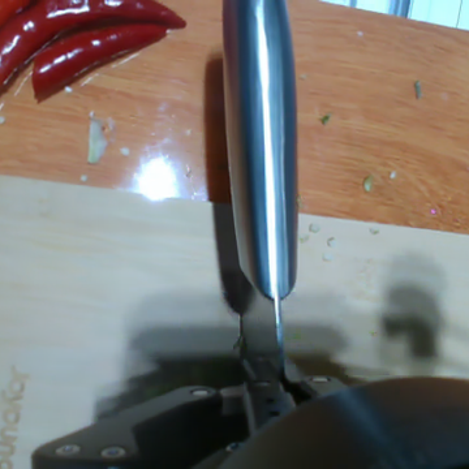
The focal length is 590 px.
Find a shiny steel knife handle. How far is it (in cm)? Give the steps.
Pixel: (259, 82)
Edges: (231, 178), (296, 176)
Size in pixels = sqrt((296 - 231)^2 + (178 - 176)^2) = 65 px
True size: about 2.0 cm
Depth = focal length * true size / size in pixels = 590 * 2.0 / 65 = 18.2 cm
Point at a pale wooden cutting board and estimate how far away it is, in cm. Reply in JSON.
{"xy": [100, 305], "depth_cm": 26.5}
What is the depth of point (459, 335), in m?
0.269
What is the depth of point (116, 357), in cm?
26.4
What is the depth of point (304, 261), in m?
0.271
